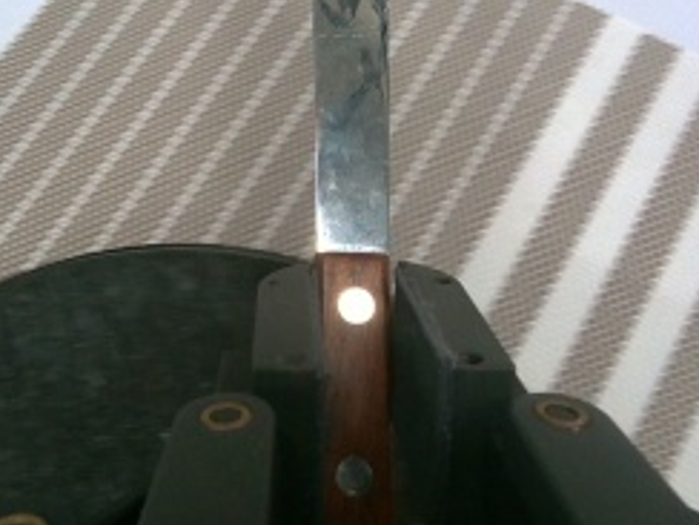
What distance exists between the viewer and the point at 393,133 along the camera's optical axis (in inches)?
7.11

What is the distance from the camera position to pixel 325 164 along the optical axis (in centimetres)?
9.6

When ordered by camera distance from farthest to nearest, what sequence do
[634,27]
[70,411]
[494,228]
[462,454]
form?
[634,27] → [494,228] → [70,411] → [462,454]

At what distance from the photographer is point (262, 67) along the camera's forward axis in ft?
0.609

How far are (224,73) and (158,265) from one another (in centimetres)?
7.1

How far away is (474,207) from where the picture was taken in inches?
6.90

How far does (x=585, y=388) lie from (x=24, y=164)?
16.6 cm

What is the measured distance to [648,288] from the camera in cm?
17.1

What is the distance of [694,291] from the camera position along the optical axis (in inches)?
6.73

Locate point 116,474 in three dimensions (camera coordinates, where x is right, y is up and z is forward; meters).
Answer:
(-0.052, -0.047, 0.133)

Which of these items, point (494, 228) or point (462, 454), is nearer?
point (462, 454)

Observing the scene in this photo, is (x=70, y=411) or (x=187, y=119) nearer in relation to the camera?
(x=70, y=411)

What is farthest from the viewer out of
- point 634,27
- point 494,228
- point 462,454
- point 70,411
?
point 634,27

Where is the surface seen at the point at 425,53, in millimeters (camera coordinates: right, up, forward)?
(22, 62, 189)

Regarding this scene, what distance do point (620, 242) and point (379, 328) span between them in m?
0.111

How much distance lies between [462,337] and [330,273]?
0.069 ft

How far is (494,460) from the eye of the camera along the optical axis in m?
0.075

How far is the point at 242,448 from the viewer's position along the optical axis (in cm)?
6.2

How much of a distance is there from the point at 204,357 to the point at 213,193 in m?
0.053

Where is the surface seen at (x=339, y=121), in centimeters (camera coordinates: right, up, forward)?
(-0.2, 2.2, 9.7)

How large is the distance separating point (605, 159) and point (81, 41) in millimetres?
158

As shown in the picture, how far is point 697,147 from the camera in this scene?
0.183 meters
